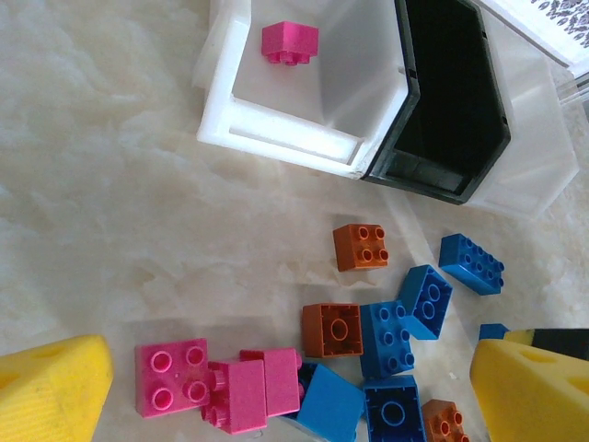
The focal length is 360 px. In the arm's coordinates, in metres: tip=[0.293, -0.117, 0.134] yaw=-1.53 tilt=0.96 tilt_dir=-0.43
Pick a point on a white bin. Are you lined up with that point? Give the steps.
White bin: at (277, 138)
Where the gripper would land, going straight down: (178, 358)
Gap right in the picture: about 0.042 m
Gap up in the picture: about 0.129 m
Picture right, in the arm's axes = (cos(yaw), sin(yaw)) = (cos(-1.53), sin(-1.53)) = (0.041, -0.999)
Picture up, in the arm's axes = (-sin(yaw), cos(yaw)) = (0.999, 0.041)
Move = gap right * picture right + gap up * picture up = 0.042 * (0.041, -0.999) + 0.129 * (0.999, 0.041) = (0.131, -0.037) m
Goal = tip + move = (0.293, -0.117) + (0.131, -0.037) = (0.424, -0.154) m
Length of the move = sqrt(0.131^2 + (-0.037)^2) = 0.136 m
Lined up (within 0.02 m)? 0.136 >= 0.02, so no
